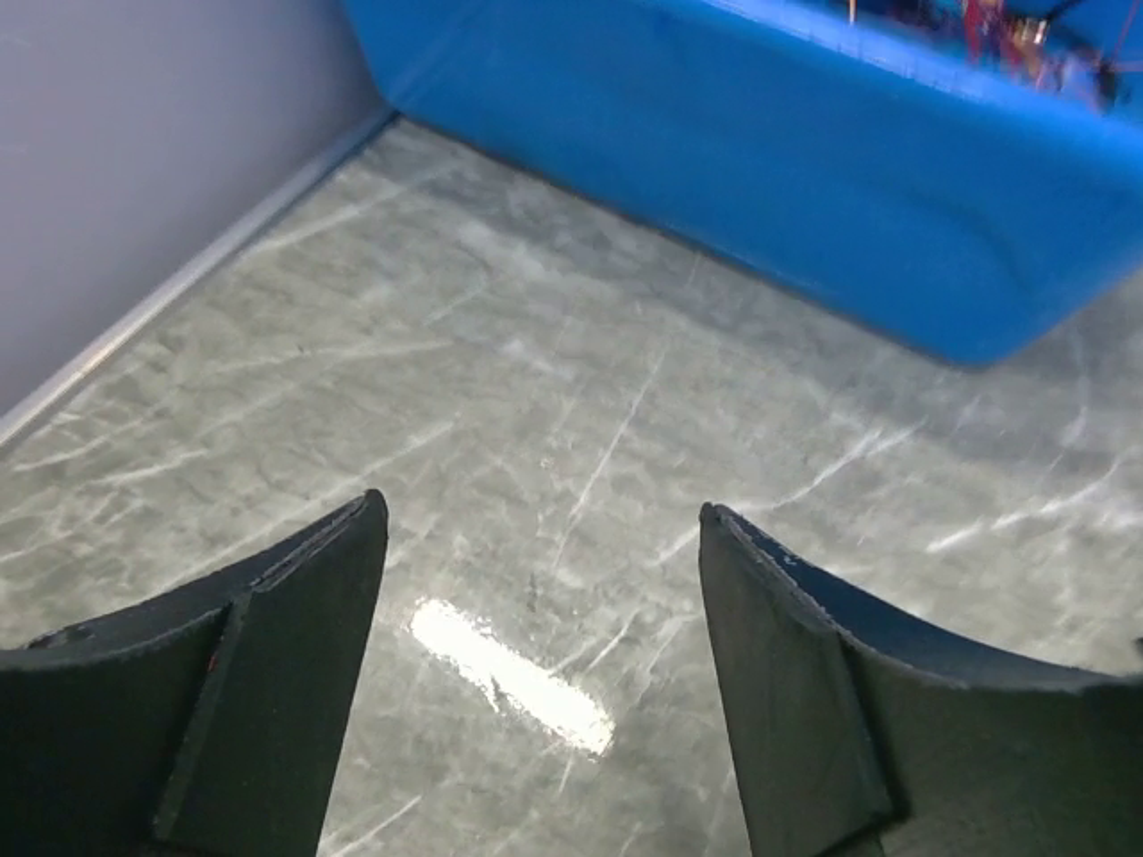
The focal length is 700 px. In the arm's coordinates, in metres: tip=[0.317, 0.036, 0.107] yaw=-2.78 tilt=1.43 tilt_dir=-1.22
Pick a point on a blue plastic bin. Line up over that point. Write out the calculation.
Blue plastic bin: pixel (804, 163)
Going straight down, the gripper lands at: (535, 639)
Gap right in the image ≈ 0.089 m
Gap up in the image ≈ 0.148 m
Image right, in the arm's axes = (cos(yaw), sin(yaw)) = (cos(-2.78), sin(-2.78)) = (-0.935, -0.354)
Image up, in the arm's axes = (-sin(yaw), cos(yaw)) = (0.354, -0.935)
Move = gap right · image right + gap up · image up = 0.089 · (-0.935, -0.354) + 0.148 · (0.354, -0.935) = (-0.031, -0.170) m
New position = tip + move = (0.317, 0.036) + (-0.031, -0.170) = (0.286, -0.134) m
Length of the move = √((-0.031)² + (-0.170)²) = 0.173 m
Lined up already (within 0.02 m)? 0.173 ≥ 0.02, so no
